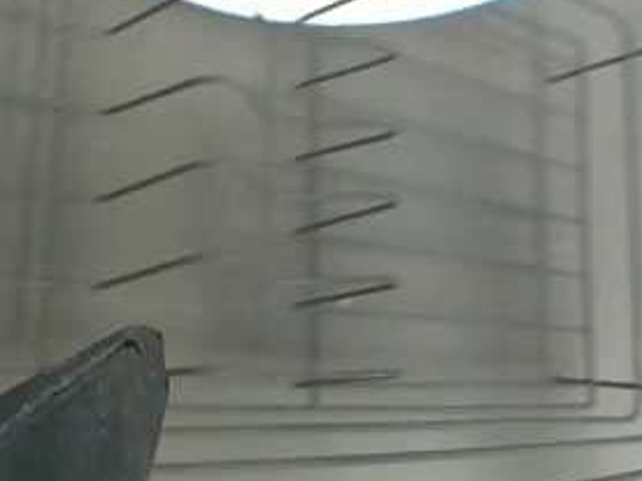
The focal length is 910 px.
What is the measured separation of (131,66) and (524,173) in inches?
9.35

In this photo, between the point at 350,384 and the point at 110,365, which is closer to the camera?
the point at 110,365

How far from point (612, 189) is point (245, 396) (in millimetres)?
296

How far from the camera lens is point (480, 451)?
45.4 centimetres

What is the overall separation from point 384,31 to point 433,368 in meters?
0.166

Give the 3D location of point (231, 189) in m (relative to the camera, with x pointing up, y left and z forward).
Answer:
(0.021, 0.036, 0.378)

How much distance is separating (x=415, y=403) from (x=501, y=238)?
10.8cm

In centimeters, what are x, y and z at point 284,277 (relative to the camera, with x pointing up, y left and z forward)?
(-1.6, 1.4, 39.0)

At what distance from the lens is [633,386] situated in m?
0.547

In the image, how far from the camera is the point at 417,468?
1.398ft

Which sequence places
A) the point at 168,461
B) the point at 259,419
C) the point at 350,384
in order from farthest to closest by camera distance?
the point at 350,384 > the point at 259,419 > the point at 168,461

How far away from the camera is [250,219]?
1.255ft

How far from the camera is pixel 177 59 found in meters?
0.369

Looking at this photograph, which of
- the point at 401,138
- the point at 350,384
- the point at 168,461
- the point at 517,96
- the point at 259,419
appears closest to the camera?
the point at 168,461

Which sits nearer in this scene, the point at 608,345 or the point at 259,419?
the point at 259,419

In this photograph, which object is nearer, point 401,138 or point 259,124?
point 259,124

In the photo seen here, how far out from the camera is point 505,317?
477 millimetres

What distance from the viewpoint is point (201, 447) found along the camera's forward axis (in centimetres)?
35.7

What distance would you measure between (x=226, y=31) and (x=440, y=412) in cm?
20.4

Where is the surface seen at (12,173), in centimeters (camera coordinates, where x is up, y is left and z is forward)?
(2.3, 10.5, 32.3)

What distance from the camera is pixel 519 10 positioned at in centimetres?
51.4

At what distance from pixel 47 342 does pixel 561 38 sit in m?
0.358

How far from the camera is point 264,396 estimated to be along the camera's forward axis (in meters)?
0.378
